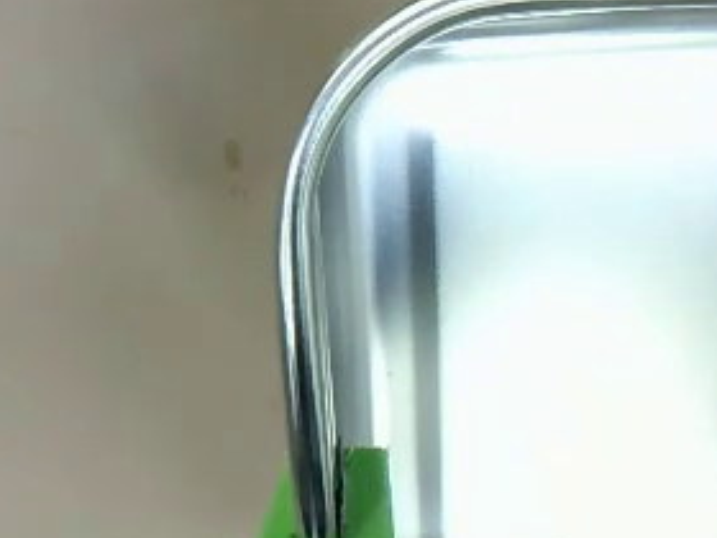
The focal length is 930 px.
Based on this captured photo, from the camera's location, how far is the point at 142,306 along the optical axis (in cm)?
32.3

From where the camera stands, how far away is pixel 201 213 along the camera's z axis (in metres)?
0.32

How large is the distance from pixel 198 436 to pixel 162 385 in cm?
2.4

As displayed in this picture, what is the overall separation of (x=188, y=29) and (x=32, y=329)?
0.12 m

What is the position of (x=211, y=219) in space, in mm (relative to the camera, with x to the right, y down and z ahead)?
(-51, -17, 322)

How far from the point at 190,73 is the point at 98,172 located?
0.05 metres

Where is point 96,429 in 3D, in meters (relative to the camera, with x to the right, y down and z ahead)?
(-0.096, 0.059, 0.329)

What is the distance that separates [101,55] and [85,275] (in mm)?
77

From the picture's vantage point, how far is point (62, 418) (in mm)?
326

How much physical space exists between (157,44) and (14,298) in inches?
4.06

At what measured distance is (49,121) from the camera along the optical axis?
0.31 m

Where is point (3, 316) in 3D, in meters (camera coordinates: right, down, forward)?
(-0.126, 0.018, 0.315)

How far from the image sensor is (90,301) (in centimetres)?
32.0

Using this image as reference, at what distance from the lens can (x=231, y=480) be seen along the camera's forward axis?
13.42 inches

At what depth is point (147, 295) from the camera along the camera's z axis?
0.32 metres

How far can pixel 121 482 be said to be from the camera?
1.096ft

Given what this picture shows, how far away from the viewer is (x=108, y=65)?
0.31 meters
